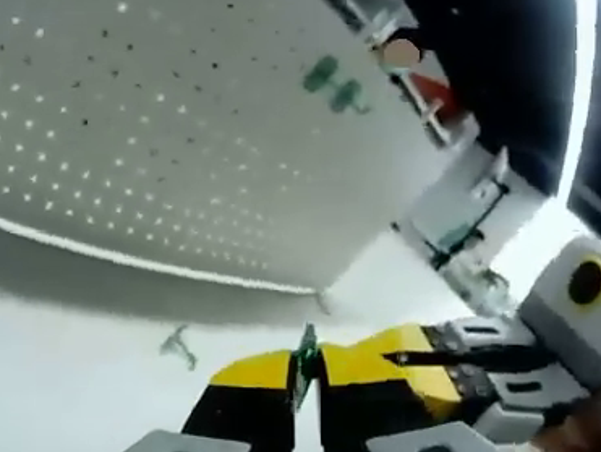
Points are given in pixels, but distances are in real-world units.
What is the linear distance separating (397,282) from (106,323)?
1.061m

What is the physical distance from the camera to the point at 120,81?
0.811 feet

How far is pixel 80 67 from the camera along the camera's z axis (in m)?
0.218

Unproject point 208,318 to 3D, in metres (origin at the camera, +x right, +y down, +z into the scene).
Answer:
(-0.120, 0.123, 0.430)

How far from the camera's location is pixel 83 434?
19.9 centimetres

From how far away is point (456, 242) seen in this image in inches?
86.52

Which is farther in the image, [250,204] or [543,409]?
[250,204]

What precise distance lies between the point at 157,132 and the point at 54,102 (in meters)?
0.107

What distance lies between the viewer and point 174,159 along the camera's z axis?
331 mm

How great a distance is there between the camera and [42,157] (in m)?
0.251

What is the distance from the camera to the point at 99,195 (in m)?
0.312

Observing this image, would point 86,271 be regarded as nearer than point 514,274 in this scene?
Yes

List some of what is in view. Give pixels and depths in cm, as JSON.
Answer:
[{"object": "white perforated mounting plate", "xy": [149, 115], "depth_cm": 28.5}, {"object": "small loose hook", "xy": [175, 345], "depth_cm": 35.4}, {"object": "small green hook assembly", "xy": [303, 362], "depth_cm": 10.8}]

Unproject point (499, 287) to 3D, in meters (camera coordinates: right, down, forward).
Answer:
(2.410, 0.808, 3.652)

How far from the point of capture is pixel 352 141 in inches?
17.49

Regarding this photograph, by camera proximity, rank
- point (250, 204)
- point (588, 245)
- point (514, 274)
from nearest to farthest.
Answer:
point (588, 245) < point (250, 204) < point (514, 274)

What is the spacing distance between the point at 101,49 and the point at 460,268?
400.0cm

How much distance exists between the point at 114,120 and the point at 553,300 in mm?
357
